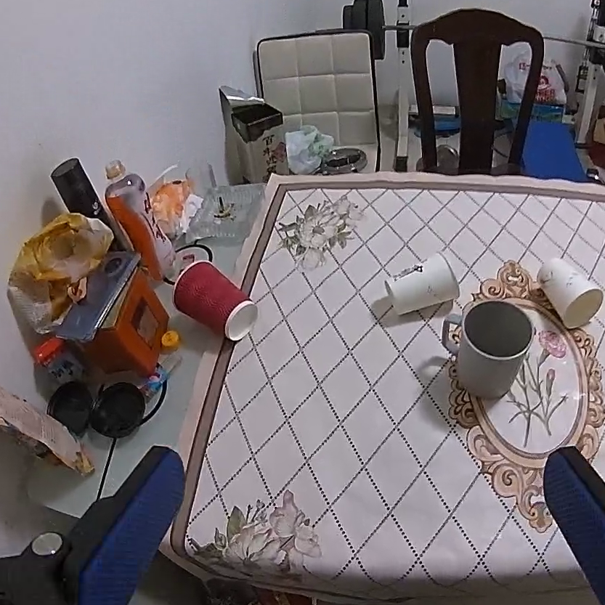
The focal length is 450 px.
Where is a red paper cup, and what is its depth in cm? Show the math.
Position in the image: (213, 303)
Edges: (201, 323), (229, 279)
Apparent span = √((229 − 201)² + (323 − 279)²) = 52 px
True span ≈ 7.4 cm
Distance from the camera = focal length × true span / apparent span = 450 × 7.4 / 52 = 64.0 cm
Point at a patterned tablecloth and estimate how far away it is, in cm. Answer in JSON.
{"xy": [359, 409], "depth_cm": 54.6}
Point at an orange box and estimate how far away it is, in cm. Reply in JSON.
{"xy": [130, 325], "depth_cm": 54.7}
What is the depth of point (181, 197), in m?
0.80
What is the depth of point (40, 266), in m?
0.51
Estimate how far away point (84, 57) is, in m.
0.56
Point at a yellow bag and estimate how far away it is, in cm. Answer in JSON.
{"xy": [61, 256], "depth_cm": 53.9}
